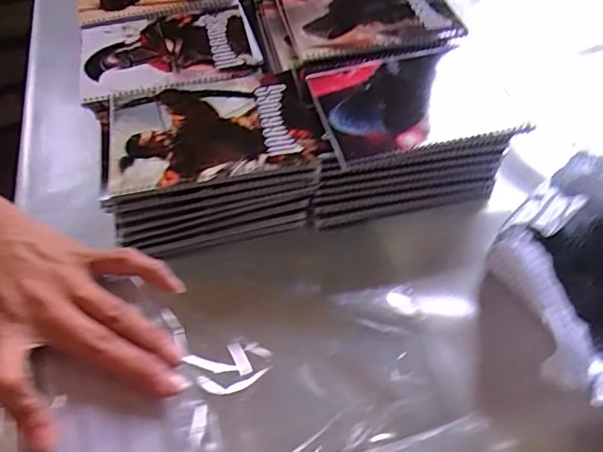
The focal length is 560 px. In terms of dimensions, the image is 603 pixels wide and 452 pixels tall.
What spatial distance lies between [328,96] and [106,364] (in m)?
0.39

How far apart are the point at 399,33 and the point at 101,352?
1.712 ft

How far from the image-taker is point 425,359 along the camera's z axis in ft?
1.60

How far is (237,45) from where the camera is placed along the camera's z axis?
2.134 ft

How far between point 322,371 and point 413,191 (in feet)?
0.71

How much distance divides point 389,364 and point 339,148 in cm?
20.9

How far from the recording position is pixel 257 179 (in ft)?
1.73

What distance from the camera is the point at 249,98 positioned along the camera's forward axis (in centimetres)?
58.3

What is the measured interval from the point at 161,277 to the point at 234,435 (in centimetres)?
18.9

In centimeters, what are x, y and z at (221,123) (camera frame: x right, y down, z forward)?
(-8.2, -10.5, 56.8)

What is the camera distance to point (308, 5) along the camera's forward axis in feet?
2.30

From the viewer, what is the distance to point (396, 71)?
615 mm

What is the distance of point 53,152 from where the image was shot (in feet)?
2.50

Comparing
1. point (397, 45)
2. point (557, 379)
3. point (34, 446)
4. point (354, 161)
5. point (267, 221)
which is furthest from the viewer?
point (397, 45)

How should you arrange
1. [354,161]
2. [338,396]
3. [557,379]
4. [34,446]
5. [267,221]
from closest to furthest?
[34,446]
[557,379]
[338,396]
[354,161]
[267,221]

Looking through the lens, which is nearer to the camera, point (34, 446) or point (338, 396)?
point (34, 446)

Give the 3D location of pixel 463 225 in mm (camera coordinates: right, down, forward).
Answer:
(176, -1, 602)

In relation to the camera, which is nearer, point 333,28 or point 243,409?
point 243,409

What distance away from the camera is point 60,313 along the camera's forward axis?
291 mm

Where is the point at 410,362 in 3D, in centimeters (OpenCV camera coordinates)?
(9.5, 12.0, 48.8)

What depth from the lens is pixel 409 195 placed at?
58.8 cm

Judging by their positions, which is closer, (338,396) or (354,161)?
(338,396)

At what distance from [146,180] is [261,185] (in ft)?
0.35
